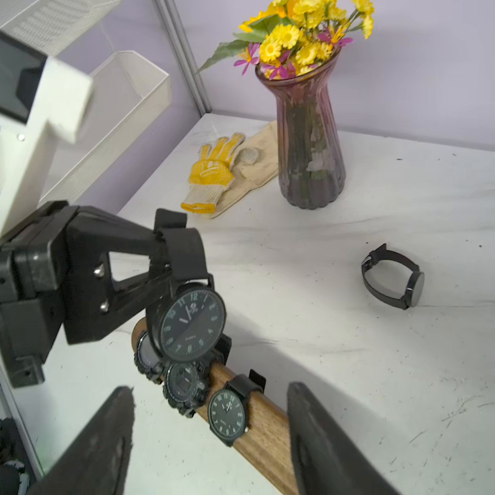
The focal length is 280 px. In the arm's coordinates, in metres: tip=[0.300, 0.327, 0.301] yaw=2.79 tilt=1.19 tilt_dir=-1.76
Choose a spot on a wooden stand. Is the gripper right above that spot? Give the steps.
Wooden stand: at (263, 445)
Spot straight below the gripper: (302, 462)
Offset right in the picture: about -0.024 m
Offset up in the picture: about 0.007 m
Picture right, in the arm's axes = (cos(yaw), sin(yaw)) = (cos(2.79), sin(2.79)) = (-0.939, 0.344)
Picture up, in the arm's axes = (-sin(yaw), cos(yaw)) = (-0.344, -0.939)
Move = offset right * picture right + offset up * picture up = -0.024 * (-0.939, 0.344) + 0.007 * (-0.344, -0.939) = (0.020, -0.015) m
Target = tip + move = (0.300, 0.327) + (0.020, -0.015) = (0.320, 0.312) m
Length of the move = sqrt(0.020^2 + (-0.015)^2) = 0.025 m
Lined up (within 0.02 m)? 0.025 >= 0.02, so no
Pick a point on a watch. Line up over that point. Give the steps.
Watch: at (379, 254)
Spot straight below the gripper: (302, 462)
Offset right in the picture: about 0.142 m
Offset up in the picture: about 0.202 m
Picture right, in the arm's axes = (cos(yaw), sin(yaw)) = (cos(2.79), sin(2.79)) = (-0.939, 0.344)
Picture up, in the arm's axes = (-sin(yaw), cos(yaw)) = (-0.344, -0.939)
Move = offset right * picture right + offset up * picture up = 0.142 * (-0.939, 0.344) + 0.202 * (-0.344, -0.939) = (-0.203, -0.141) m
Target = tip + move = (0.300, 0.327) + (-0.203, -0.141) = (0.097, 0.186) m
Length of the move = sqrt((-0.203)^2 + (-0.141)^2) = 0.247 m
Lined up before moving (within 0.02 m)? 0.247 >= 0.02, so no
